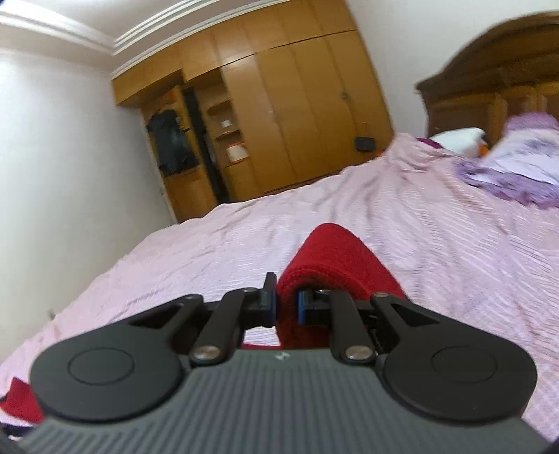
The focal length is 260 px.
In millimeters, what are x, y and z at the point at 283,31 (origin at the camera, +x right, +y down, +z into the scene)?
(5, -2032, 2346)

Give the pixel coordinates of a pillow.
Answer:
(506, 168)

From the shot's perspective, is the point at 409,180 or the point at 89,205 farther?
the point at 89,205

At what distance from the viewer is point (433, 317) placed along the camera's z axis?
70 millimetres

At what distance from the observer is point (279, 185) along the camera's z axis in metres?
2.786

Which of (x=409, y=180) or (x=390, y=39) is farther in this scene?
(x=390, y=39)

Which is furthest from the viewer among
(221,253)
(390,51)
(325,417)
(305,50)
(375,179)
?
(305,50)

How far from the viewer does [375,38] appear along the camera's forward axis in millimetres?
2035

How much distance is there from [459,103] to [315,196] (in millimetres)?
1041

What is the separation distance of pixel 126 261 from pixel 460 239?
1.320 meters

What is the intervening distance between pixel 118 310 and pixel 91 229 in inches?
76.89

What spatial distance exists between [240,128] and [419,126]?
1.799 metres

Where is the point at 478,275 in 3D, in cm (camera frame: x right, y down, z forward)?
(30.2, 9.0, 31.3)

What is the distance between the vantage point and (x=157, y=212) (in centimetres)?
312.9

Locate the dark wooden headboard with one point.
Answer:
(489, 91)

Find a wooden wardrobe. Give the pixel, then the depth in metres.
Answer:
(279,122), 2.608 metres

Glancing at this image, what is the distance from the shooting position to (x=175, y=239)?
4.007 ft

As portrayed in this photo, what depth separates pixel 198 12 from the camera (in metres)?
2.067

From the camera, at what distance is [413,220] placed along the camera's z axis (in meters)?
0.579

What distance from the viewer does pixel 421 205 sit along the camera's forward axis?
0.624 meters
